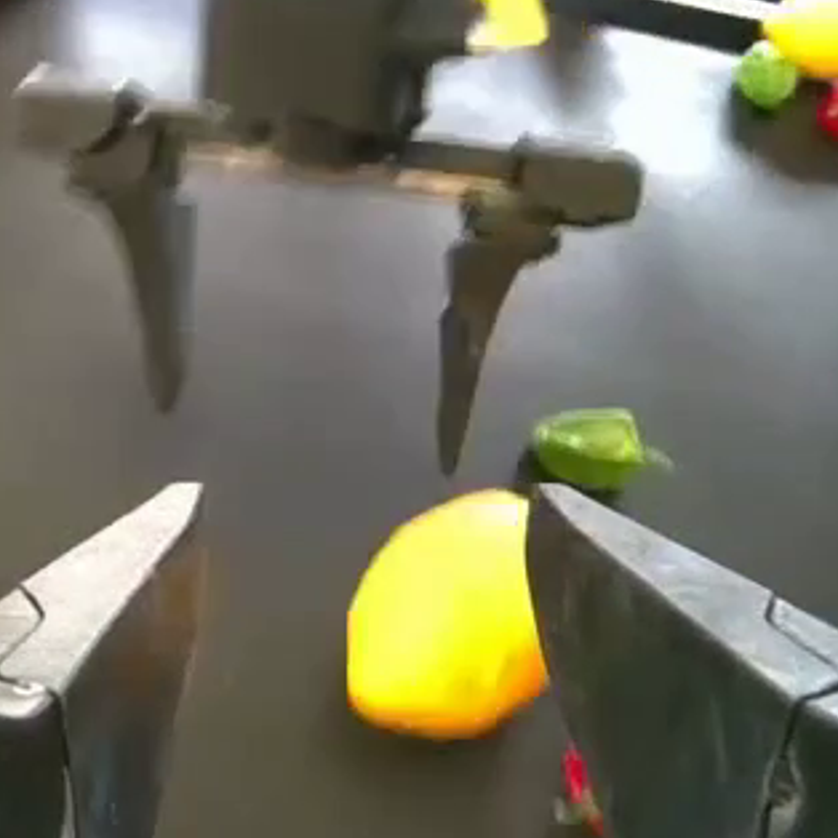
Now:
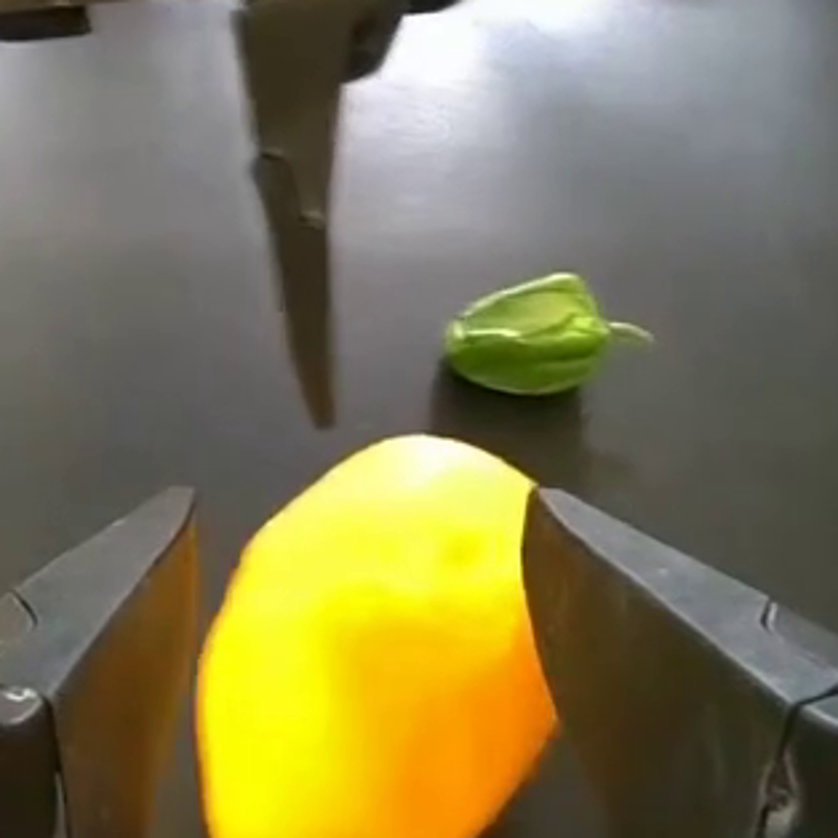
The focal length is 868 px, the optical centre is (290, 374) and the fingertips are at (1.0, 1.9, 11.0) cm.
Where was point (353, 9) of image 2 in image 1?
[527, 249]
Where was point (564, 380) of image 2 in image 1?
[606, 482]
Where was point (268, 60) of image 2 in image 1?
[467, 267]
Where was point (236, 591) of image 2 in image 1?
[371, 572]
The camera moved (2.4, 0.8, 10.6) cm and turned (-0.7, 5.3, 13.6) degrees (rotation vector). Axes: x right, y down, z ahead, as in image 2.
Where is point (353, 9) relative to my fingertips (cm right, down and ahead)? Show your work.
Same point in image 1: (527, 249)
Lens distortion: small
With the camera's turn undone = (527, 249) rotated by (0.7, -5.3, -13.6) degrees = (407, 199)
Parallax in y = 199 - 9 = 190 px
Pixels from centre = 199 - 374 = -175 px
Depth = (focal length * move down - pixels from centre * move ahead) / parallax = (868 * 0.8 - (-175) * 10.6) / 190 = (694.4 - (-1855)) / 190 = 2549.4 / 190 = 13.4 cm
Right of the camera = (x - centre x) * depth / focal length = (353 - 290) * 13.4 / 868 = 1.0 cm
Down from the camera = (y - centre y) * depth / focal length = (9 - 374) * 13.4 / 868 = -5.6 cm
From the fingertips = (right, down, depth) - fingertips = (1.0, -5.6, 13.4) - (1.0, 1.9, 11.0) = (0.0, -7.5, 2.4) cm
Between the fingers? no
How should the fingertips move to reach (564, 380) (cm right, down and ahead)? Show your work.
Same point in image 1: (606, 482)
Lens distortion: small, but there's too little parallax to triangulate reliably
Depth by eye ≈ 20.1 cm
Right of the camera = (x - centre x) * depth / focal length = (564 - 290) * 20.1 / 868 = 6.3 cm
Down from the camera = (y - centre y) * depth / focal length = (380 - 374) * 20.1 / 868 = 0.1 cm
From the fingertips = (right, down, depth) - fingertips = (6.3, 0.1, 20.1) - (1.0, 1.9, 11.0) = (5.3, -1.8, 9.1) cm
Between the fingers? no
